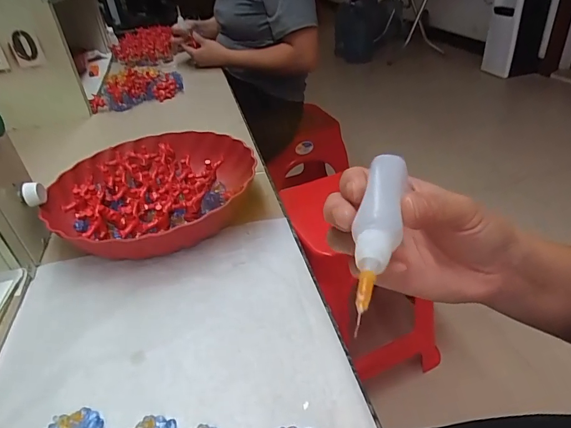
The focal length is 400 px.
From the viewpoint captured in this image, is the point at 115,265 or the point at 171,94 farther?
the point at 171,94

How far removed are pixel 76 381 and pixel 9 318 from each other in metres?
0.106

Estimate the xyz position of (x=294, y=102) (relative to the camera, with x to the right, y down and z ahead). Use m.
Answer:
(0.028, -0.324, 1.154)

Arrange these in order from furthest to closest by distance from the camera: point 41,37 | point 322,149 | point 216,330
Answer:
point 322,149 → point 41,37 → point 216,330

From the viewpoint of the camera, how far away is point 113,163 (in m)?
0.507

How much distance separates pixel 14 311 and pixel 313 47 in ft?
2.992

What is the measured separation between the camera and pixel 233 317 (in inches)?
13.44

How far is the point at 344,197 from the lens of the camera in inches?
8.04

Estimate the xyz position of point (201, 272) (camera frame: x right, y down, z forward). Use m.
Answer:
(-0.083, 0.058, 0.390)

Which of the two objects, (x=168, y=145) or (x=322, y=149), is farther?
(x=322, y=149)

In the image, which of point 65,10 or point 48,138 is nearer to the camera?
point 48,138

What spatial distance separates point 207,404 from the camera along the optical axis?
11.01 inches

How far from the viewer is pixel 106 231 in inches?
16.32

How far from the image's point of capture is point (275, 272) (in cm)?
38.5

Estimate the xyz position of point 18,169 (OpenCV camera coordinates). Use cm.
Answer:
(-28.2, -4.7, 41.8)

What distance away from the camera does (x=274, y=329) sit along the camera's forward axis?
326mm

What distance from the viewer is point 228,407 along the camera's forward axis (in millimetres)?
277

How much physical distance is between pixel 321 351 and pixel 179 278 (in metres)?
0.161

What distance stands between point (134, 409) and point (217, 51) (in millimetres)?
878

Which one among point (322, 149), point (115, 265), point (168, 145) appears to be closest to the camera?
point (115, 265)

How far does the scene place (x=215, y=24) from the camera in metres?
1.033

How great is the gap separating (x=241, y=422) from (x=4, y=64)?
75.2 centimetres

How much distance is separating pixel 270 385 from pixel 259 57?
2.783ft
